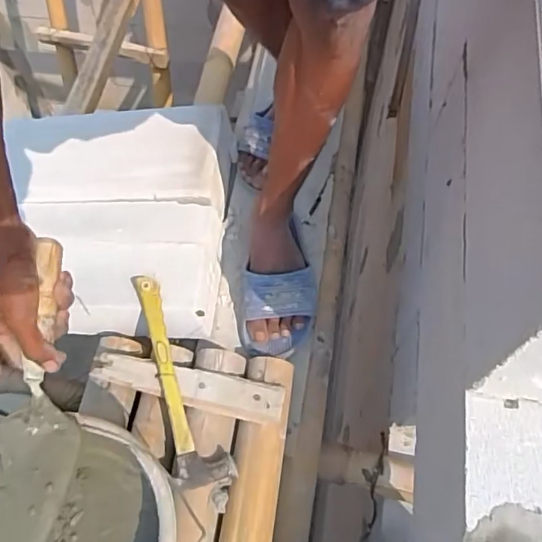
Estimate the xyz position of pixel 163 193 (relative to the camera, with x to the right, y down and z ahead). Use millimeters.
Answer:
(-174, -125, 836)

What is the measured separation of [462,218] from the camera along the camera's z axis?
23.47 inches

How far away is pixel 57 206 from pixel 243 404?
427 millimetres

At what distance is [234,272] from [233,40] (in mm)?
548

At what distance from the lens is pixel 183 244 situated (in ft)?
2.54

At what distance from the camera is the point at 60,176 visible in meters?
0.85

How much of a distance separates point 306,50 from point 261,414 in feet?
1.43

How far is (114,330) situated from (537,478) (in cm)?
59.9

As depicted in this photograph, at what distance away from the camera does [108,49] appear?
3.875ft

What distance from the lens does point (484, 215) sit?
516 mm

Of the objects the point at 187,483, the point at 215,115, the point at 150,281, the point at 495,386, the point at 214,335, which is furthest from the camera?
the point at 215,115

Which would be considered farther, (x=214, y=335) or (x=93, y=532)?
(x=214, y=335)

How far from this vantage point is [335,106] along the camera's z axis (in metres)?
0.61

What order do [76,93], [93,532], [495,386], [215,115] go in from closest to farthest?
[495,386] < [93,532] < [215,115] < [76,93]

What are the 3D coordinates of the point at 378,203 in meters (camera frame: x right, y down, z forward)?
(0.336, -0.214, 1.690)

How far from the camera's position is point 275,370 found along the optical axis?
0.72m

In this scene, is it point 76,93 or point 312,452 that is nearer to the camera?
point 312,452

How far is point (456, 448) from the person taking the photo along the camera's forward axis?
497mm

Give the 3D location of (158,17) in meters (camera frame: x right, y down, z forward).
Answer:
(-0.356, -0.798, 1.637)

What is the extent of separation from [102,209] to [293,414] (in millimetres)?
430

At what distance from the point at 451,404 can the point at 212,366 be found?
0.32 m

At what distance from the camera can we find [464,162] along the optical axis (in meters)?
0.62

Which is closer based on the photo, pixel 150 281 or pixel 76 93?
pixel 150 281
